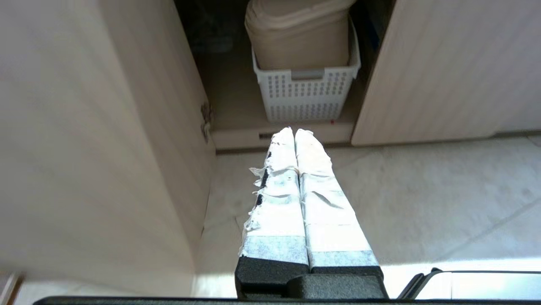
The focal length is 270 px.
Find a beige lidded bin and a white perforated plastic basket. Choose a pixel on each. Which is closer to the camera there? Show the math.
Beige lidded bin: at (296, 32), depth: about 59.6 cm
White perforated plastic basket: at (305, 91), depth: about 71.8 cm
Depths: 59.6 < 71.8
Closer: beige lidded bin
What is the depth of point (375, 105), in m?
0.67
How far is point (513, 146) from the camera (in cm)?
82.9
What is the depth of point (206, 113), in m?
0.72
